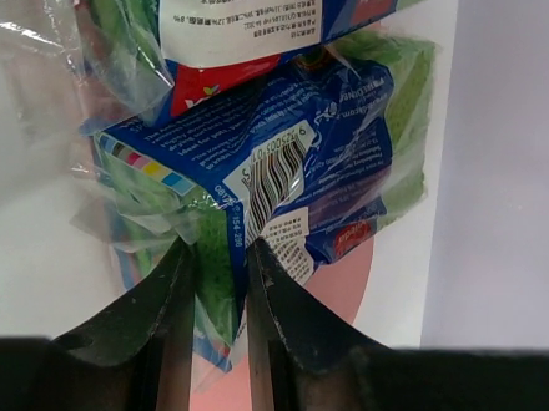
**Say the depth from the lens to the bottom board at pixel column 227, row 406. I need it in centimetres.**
27.6

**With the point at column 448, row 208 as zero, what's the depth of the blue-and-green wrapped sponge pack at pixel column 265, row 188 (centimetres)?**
-38.5

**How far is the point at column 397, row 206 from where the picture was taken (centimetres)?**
19.3

